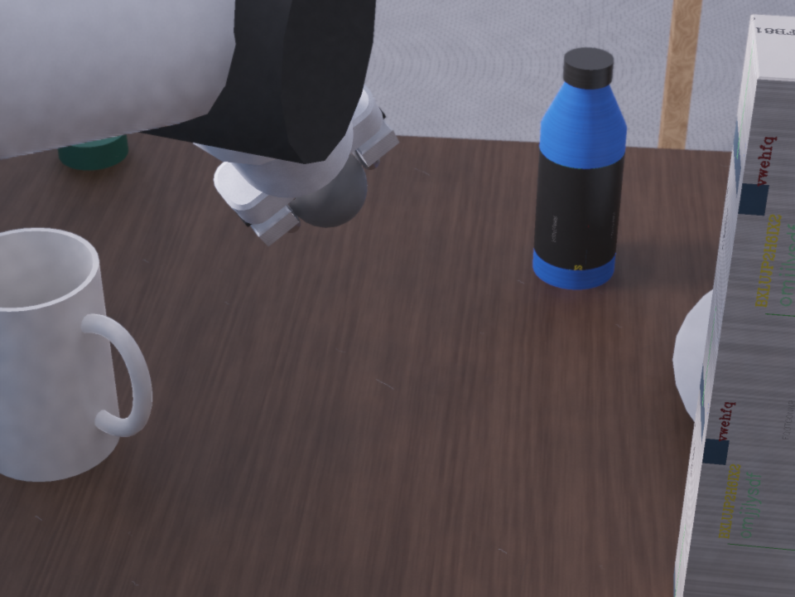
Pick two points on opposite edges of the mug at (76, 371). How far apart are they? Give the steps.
Physical size ≈ 13.0 cm
Endpoints: (76, 235), (76, 474)
Size in the image = 474 - 235 = 239 px
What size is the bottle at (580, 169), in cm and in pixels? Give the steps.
Physical size ≈ 15.5 cm
Endpoints: (572, 288), (589, 48)
Size in the image = √((589 - 572)² + (288 - 48)²) = 241 px
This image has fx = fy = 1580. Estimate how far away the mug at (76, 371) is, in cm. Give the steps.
Depth = focal length × physical size / size in the image = 1580 × 13.0 / 239 = 85.9 cm
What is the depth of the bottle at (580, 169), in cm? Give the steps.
Depth = focal length × physical size / size in the image = 1580 × 15.5 / 241 = 101.6 cm
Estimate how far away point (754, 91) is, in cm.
58.5
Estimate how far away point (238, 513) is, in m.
0.84
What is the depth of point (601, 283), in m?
1.01
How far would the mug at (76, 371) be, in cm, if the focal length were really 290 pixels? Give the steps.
Depth = focal length × physical size / size in the image = 290 × 13.0 / 239 = 15.8 cm
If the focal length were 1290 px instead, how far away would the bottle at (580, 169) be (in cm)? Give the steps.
Depth = focal length × physical size / size in the image = 1290 × 15.5 / 241 = 83.0 cm
